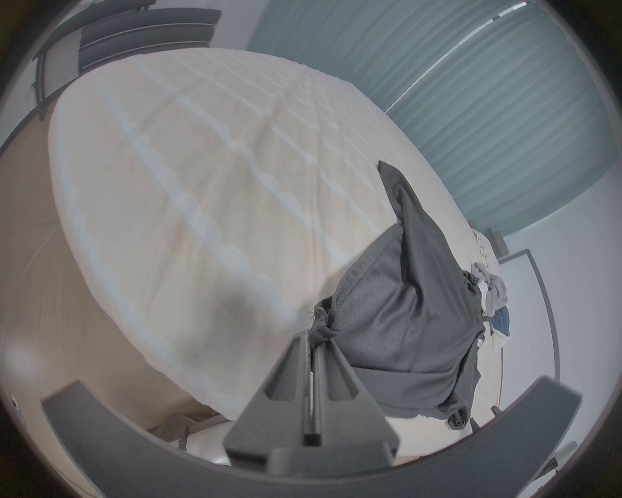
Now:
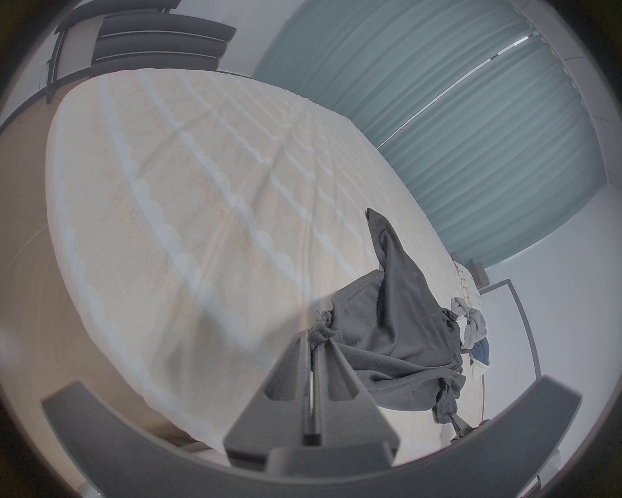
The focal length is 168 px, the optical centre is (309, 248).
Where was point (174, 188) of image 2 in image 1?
[174, 138]
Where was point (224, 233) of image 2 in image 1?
[225, 173]
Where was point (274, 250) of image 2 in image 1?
[279, 189]
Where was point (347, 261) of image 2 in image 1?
[360, 207]
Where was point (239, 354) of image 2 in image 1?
[242, 293]
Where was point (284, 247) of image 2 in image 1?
[290, 187]
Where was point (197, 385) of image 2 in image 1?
[194, 328]
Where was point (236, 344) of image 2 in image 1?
[239, 281]
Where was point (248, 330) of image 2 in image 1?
[252, 266]
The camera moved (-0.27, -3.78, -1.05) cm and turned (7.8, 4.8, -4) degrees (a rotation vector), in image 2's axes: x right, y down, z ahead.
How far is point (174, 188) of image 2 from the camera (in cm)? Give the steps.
In image 1: (174, 138)
Lens distortion: too large to triangulate
Estimated depth ≈ 12.0 cm
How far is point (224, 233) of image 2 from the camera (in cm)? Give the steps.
In image 1: (225, 173)
Lens distortion: too large to triangulate
Estimated depth ≈ 13.6 cm
